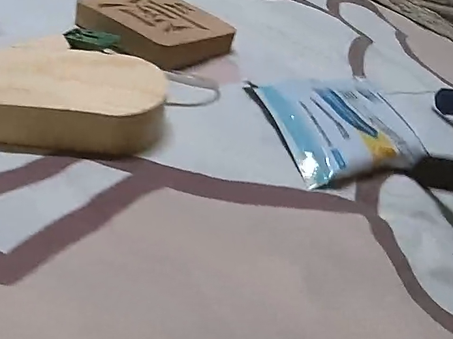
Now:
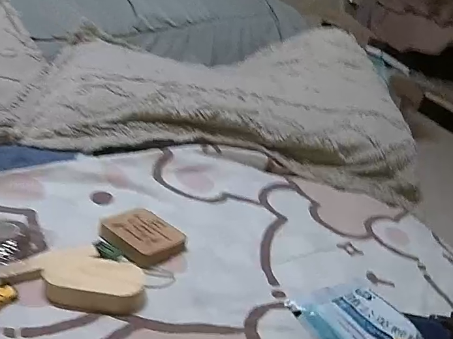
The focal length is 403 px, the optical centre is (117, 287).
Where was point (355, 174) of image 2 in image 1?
[439, 14]
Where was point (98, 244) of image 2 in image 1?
[72, 34]
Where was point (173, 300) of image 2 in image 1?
[222, 132]
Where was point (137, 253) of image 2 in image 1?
[148, 45]
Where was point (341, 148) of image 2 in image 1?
out of view
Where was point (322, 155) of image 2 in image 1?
out of view
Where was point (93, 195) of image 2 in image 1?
out of view
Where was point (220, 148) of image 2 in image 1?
out of view
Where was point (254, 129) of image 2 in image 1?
out of view
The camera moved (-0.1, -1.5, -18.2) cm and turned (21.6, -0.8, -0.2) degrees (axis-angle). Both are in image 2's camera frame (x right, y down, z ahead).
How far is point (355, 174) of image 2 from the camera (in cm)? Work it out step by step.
Same point in image 1: (439, 14)
Lens distortion: too large to triangulate
Estimated depth ≈ 53.4 cm
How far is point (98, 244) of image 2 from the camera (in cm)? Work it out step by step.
Same point in image 1: (72, 34)
Lens distortion: too large to triangulate
Estimated depth ≈ 39.6 cm
